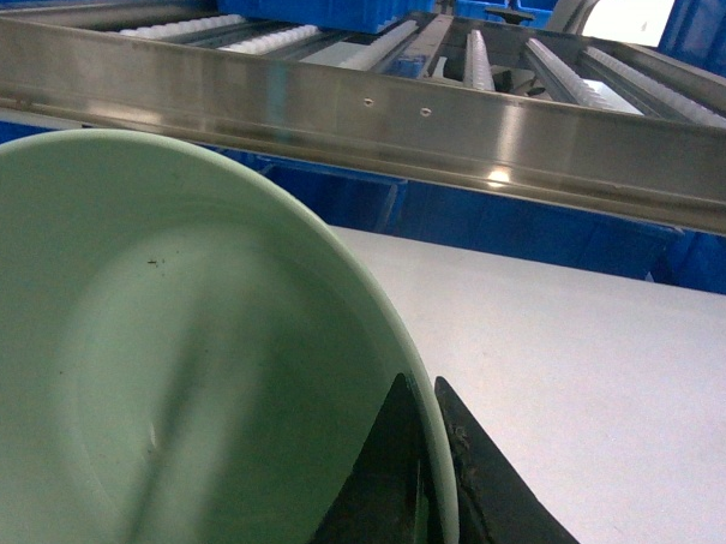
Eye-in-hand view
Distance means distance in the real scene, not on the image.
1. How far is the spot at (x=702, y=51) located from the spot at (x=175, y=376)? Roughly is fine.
approximately 46 inches
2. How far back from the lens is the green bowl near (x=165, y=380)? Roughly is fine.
approximately 5 inches
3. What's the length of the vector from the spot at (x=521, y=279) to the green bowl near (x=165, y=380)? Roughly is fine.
approximately 19 inches
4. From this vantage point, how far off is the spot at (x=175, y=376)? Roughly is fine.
approximately 5 inches
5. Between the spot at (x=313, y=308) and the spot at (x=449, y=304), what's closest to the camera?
the spot at (x=313, y=308)
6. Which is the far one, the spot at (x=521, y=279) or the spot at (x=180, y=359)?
the spot at (x=521, y=279)
